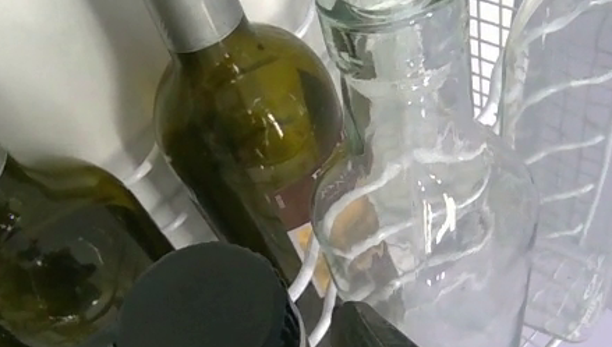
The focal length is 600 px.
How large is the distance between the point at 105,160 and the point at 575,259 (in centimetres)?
23.5

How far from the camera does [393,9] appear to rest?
0.124 meters

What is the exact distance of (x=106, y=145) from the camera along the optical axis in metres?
0.257

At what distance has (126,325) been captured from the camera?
0.332ft

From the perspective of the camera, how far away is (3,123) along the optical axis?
0.725ft

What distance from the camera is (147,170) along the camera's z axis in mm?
278

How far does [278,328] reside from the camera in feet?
0.323

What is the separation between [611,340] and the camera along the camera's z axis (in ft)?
1.808

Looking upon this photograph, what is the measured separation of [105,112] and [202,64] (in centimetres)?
6.7

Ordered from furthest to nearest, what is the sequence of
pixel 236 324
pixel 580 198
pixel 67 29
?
pixel 580 198 > pixel 67 29 > pixel 236 324

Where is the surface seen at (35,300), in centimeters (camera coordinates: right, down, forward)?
(-8.5, 4.0, 18.0)

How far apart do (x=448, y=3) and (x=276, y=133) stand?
0.349ft

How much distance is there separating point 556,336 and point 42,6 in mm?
289

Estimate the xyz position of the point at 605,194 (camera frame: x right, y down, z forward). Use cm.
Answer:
(14.0, 1.1, 29.2)

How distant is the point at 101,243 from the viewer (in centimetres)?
19.7

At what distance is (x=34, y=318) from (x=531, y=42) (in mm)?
184

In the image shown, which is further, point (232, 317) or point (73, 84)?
point (73, 84)

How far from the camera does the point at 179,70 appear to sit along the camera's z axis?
0.696 feet

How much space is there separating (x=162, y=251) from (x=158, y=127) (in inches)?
1.90

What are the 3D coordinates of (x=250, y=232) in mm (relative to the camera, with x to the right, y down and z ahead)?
(-23, 24, 242)

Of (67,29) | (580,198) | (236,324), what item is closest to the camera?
(236,324)

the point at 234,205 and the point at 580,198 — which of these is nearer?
the point at 234,205
